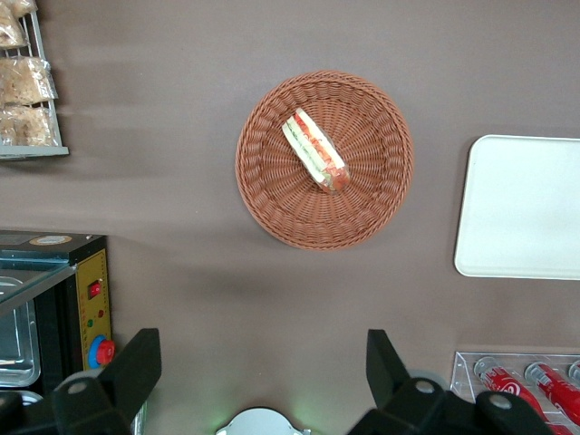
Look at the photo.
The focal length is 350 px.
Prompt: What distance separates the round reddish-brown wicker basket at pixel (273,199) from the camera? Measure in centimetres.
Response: 63.0 cm

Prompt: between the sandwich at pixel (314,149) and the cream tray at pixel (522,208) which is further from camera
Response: the cream tray

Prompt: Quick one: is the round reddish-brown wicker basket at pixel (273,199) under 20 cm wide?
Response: no

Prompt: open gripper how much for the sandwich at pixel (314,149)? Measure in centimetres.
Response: 5.2 cm

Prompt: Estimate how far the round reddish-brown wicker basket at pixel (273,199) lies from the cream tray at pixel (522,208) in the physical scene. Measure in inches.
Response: 18.3 in

